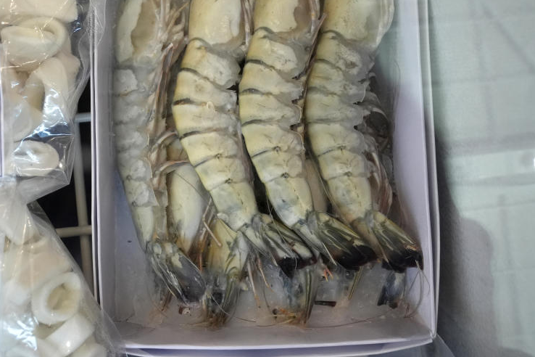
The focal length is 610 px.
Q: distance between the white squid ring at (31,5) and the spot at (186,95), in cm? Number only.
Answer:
10.6
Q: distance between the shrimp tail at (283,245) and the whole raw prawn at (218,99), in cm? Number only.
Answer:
9.9
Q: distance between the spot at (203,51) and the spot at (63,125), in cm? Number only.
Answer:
10.3
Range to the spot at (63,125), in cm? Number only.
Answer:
33.9
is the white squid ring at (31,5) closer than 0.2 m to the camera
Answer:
Nope.
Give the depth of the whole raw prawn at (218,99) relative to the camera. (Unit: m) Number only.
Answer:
0.385
